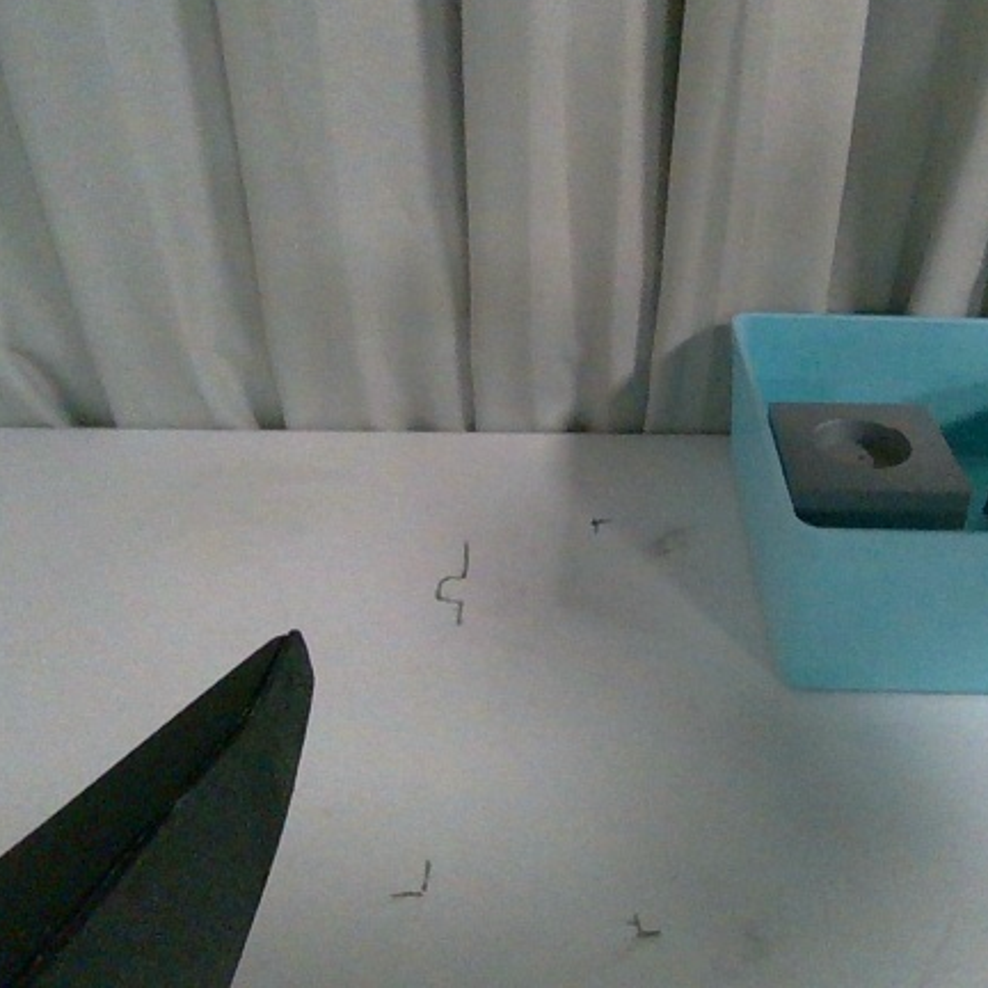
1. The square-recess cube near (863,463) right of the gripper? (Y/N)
Y
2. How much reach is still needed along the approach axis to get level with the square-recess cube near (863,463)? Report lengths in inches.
Still 13.2 in.
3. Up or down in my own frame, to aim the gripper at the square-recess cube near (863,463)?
Go down.
